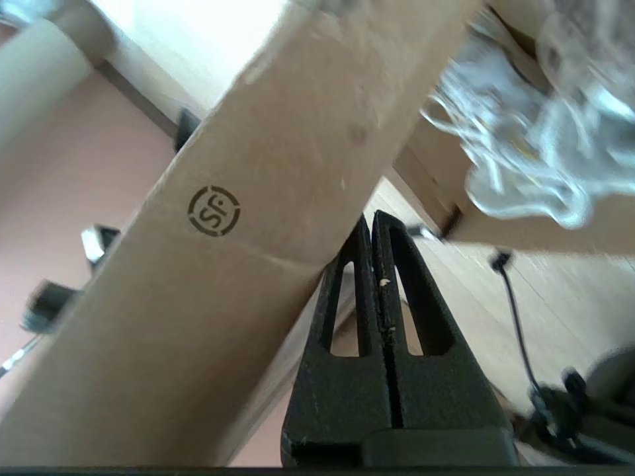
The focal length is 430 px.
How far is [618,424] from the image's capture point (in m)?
0.40

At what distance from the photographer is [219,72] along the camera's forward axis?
88.3 centimetres

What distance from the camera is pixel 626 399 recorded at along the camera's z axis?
0.43 meters

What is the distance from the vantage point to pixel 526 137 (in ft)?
1.02

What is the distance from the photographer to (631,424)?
399mm

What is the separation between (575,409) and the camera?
1.435 ft

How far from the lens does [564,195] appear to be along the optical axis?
0.32 metres

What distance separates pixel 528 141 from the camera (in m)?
0.31

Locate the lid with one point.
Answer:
(253, 166)
